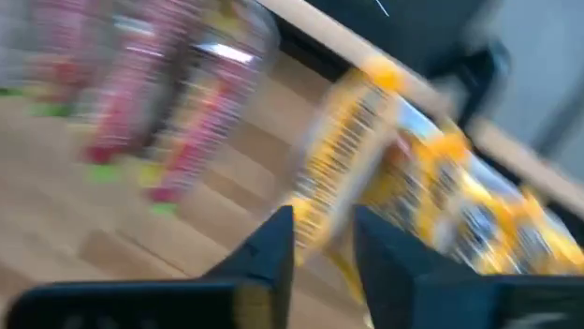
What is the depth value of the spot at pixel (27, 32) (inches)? Roughly 6.3 inches.
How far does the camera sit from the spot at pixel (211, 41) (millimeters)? Maybe 161 millimeters.
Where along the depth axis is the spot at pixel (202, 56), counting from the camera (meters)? Maybe 0.163 meters.
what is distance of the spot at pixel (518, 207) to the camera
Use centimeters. Around 16.8 centimeters.
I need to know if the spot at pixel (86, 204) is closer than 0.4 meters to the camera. Yes
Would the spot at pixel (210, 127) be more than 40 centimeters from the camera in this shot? No
